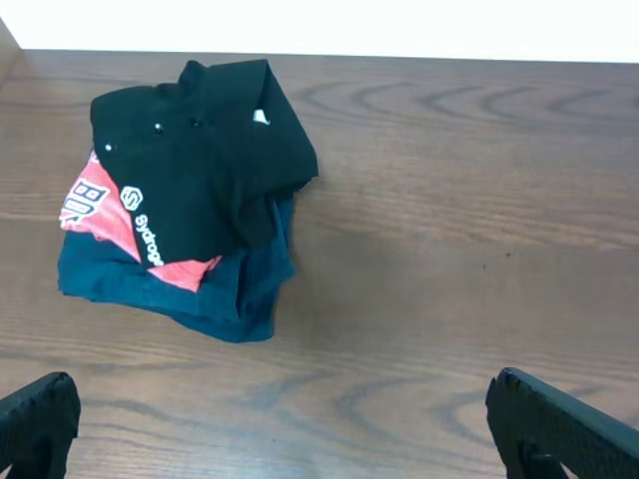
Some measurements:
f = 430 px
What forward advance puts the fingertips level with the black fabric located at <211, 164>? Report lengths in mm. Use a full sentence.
The along-axis distance from the fingertips to the black fabric located at <211, 164> works out to 351 mm.
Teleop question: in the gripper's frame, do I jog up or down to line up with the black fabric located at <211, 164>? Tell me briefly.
You'd move down.
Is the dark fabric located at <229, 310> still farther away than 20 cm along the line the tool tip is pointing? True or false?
True.
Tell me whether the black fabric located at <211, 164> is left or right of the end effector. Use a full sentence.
Compared with the jaws, the black fabric located at <211, 164> is off to the left.
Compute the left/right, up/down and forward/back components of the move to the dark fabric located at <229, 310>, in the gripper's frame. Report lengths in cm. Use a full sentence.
It's 5.7 cm to the left, 19.4 cm down and 30.3 cm forward in the gripper's frame.
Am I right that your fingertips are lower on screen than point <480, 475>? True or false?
False.
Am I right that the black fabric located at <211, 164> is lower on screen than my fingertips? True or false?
False.
